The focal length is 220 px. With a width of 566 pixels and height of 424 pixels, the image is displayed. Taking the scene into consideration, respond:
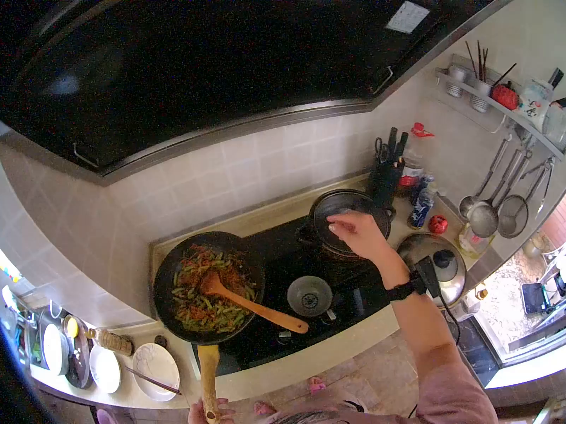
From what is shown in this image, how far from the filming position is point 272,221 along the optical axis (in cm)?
72.8

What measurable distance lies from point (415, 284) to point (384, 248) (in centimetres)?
8.2

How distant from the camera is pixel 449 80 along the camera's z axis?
1.435 ft

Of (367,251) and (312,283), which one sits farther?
(312,283)

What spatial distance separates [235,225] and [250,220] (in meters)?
0.056

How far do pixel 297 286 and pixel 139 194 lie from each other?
0.526 meters

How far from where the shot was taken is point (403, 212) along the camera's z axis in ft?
2.405

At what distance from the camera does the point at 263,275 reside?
0.596 m

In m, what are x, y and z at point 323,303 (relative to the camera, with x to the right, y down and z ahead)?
(0.104, 0.253, 0.554)

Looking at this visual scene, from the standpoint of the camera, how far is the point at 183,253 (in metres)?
0.625

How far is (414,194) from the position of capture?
2.325 feet

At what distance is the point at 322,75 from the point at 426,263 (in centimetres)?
53.0

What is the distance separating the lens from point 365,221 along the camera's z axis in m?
0.349

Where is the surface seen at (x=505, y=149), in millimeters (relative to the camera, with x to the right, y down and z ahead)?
(602, -171, 337)

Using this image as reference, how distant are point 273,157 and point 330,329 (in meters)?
0.539

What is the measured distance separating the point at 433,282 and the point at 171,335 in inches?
26.37

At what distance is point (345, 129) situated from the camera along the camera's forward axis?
672 mm

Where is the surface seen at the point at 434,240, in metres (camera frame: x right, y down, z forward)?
(0.549, 0.112, 0.651)

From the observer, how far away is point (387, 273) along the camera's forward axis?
0.321 metres
